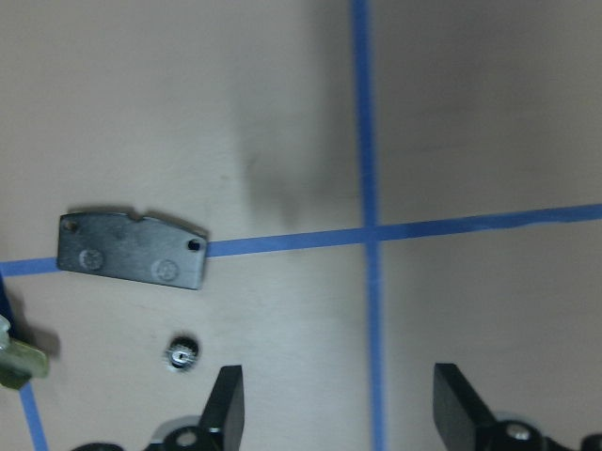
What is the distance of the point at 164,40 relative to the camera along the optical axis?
24.5 cm

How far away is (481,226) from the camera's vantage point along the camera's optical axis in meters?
0.276

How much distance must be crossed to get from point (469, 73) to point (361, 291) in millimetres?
147

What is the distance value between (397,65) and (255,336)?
0.192 meters

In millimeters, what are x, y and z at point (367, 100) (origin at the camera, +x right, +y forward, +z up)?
(37, 255, 75)

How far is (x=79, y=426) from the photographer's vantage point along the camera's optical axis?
304 mm

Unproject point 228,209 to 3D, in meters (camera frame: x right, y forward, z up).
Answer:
(-0.047, 0.270, 0.011)

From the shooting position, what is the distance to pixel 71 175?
0.860 feet

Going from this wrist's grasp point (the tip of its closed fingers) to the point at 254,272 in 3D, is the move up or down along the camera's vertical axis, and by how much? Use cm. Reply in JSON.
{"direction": "up", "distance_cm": 2.8}

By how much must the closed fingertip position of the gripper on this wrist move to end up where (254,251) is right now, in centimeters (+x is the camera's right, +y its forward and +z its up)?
(-4.4, 11.6, 4.2)

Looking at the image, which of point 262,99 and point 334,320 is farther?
point 334,320

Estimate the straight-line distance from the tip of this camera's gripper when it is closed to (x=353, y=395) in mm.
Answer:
157

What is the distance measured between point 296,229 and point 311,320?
0.063 metres

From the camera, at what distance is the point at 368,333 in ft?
0.958

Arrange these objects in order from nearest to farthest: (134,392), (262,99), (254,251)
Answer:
(262,99) → (254,251) → (134,392)

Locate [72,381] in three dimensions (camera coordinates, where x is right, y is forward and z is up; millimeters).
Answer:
(-157, 296, -105)

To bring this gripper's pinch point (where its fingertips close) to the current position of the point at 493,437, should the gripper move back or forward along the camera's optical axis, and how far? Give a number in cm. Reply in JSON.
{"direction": "back", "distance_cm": 5.4}

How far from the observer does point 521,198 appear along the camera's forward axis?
27.2cm

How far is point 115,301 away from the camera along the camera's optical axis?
283 mm

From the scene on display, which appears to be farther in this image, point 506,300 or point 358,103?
point 506,300

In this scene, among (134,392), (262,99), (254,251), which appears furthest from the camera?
(134,392)

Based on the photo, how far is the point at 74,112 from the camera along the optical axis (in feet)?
0.831

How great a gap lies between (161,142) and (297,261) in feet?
0.362

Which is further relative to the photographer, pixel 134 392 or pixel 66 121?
pixel 134 392

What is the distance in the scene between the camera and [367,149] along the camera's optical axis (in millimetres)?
263

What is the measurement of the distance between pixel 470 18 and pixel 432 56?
0.029 meters

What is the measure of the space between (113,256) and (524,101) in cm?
26.2
